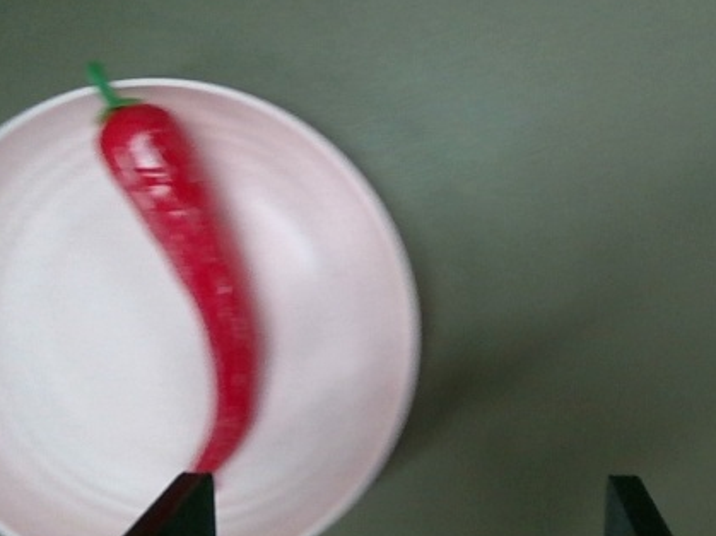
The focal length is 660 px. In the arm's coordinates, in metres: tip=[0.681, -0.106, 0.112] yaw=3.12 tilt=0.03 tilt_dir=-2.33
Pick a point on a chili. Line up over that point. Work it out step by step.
Chili: pixel (185, 248)
Going straight down, the gripper lands at: (424, 367)
Offset right in the image ≈ -0.087 m
Offset up in the image ≈ 0.054 m
Image right, in the arm's axes = (cos(yaw), sin(yaw)) = (cos(3.12), sin(3.12)) = (-1.000, 0.022)
Image up, in the arm's axes = (-sin(yaw), cos(yaw)) = (-0.022, -1.000)
Move = offset right × image right + offset up × image up = -0.087 × (-1.000, 0.022) + 0.054 × (-0.022, -1.000) = (0.086, -0.056) m
New position = tip + move = (0.681, -0.106) + (0.086, -0.056) = (0.767, -0.162) m
Distance to move = √(0.086² + (-0.056)²) = 0.103 m
Already lined up (within 0.02 m)? 0.103 ≥ 0.02, so no
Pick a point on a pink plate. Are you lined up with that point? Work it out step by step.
Pink plate: pixel (23, 367)
Going straight down, the gripper lands at: (424, 367)
Offset right in the image ≈ -0.164 m
Offset up in the image ≈ 0.005 m
Image right, in the arm's axes = (cos(yaw), sin(yaw)) = (cos(3.12), sin(3.12)) = (-1.000, 0.022)
Image up, in the arm's axes = (-sin(yaw), cos(yaw)) = (-0.022, -1.000)
Move = offset right × image right + offset up × image up = -0.164 × (-1.000, 0.022) + 0.005 × (-0.022, -1.000) = (0.164, -0.009) m
New position = tip + move = (0.681, -0.106) + (0.164, -0.009) = (0.845, -0.115) m
Distance to move = √(0.164² + (-0.009)²) = 0.164 m
Lined up (within 0.02 m)? 0.164 ≥ 0.02, so no
